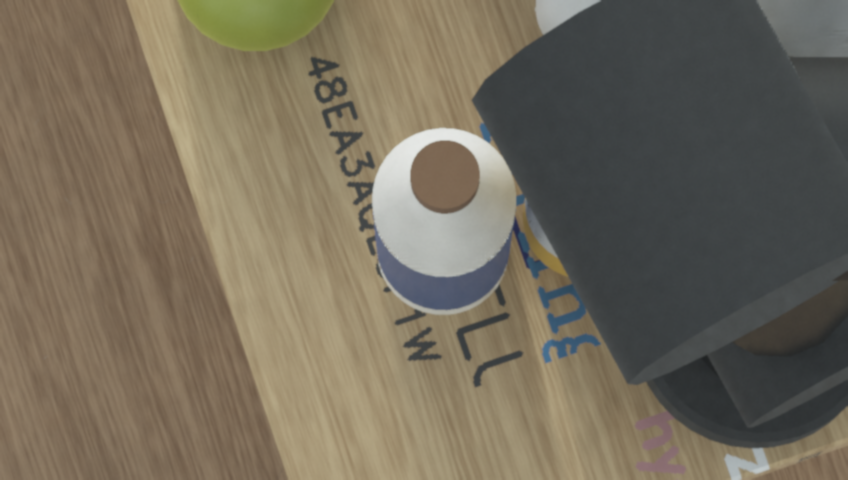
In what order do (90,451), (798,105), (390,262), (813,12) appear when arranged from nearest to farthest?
(798,105) < (813,12) < (390,262) < (90,451)

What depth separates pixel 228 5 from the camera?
1.560 m

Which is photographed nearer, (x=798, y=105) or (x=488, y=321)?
(x=798, y=105)

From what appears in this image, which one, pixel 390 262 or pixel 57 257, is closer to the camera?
pixel 390 262

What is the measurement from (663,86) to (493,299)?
673 millimetres

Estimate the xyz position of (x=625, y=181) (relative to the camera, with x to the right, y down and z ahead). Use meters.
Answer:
(0.057, -0.017, 0.935)

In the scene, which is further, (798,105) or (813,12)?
(813,12)

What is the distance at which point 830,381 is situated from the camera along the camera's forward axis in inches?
57.08

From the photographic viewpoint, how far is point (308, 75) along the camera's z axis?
162.1 cm

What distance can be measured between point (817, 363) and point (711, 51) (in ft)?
1.623

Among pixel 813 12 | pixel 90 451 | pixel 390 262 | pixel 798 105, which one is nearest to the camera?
pixel 798 105

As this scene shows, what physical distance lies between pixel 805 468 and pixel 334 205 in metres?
0.751

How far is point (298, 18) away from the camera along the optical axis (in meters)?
1.570

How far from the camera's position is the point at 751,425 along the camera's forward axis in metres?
1.457

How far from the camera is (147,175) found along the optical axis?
7.579 feet

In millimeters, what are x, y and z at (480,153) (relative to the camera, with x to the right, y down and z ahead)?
(25, -38, 1461)

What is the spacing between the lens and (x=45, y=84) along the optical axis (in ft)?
7.615

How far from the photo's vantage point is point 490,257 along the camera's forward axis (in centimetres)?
148.3

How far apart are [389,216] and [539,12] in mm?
177

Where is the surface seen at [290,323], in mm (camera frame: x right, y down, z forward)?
(-65, 40, 1601)

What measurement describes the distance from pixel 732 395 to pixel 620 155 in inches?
20.96

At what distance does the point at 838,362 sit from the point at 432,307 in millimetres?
241

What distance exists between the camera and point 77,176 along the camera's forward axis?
7.579ft
